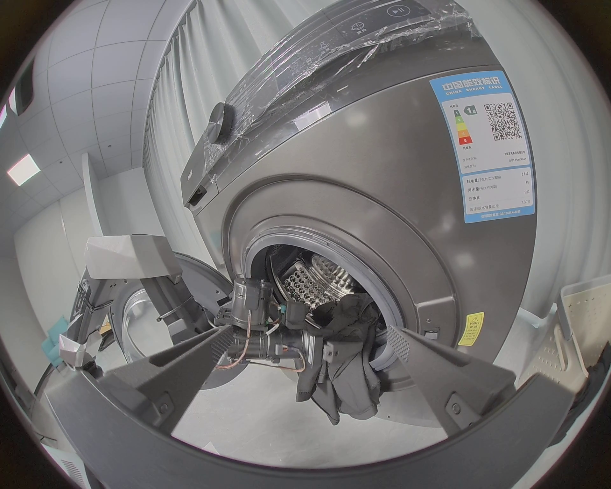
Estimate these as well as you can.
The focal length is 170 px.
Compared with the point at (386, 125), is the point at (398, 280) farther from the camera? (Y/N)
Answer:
Y
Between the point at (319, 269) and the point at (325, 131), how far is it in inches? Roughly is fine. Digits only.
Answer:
22
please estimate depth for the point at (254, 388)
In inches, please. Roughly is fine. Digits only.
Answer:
23
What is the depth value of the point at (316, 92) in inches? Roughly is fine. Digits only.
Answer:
4
